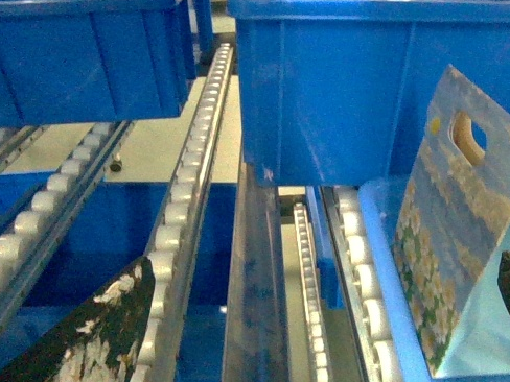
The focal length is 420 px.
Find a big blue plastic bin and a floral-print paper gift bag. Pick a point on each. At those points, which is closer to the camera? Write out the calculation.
Big blue plastic bin: at (348, 47), depth ≈ 32.8 cm
Floral-print paper gift bag: at (473, 201), depth ≈ 21.9 cm
Comparison: 21.9 < 32.8
Answer: floral-print paper gift bag
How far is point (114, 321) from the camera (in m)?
0.080
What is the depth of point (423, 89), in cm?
35.3
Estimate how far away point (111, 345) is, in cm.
7.9
